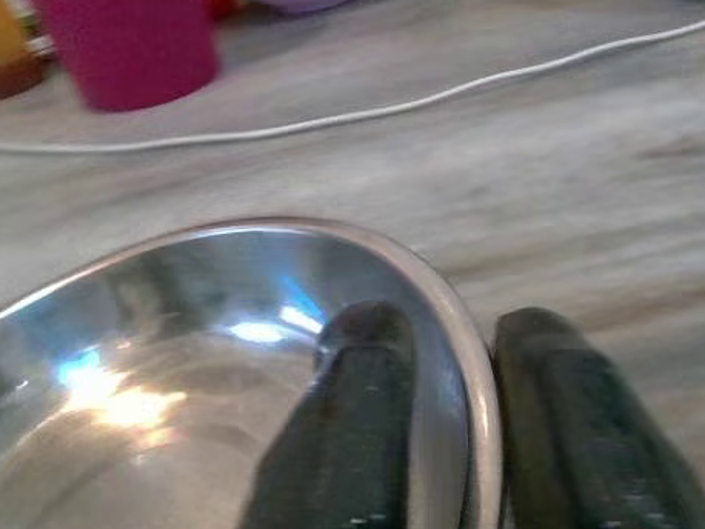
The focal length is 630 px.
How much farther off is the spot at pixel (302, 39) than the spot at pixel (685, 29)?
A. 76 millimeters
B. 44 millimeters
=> A
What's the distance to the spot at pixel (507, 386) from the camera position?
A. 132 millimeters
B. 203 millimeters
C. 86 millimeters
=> C
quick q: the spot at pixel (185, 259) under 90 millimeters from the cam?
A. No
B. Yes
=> A
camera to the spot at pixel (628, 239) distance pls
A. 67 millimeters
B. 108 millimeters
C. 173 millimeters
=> C
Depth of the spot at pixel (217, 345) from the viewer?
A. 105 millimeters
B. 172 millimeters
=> B
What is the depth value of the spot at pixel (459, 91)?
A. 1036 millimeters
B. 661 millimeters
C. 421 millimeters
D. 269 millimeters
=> D
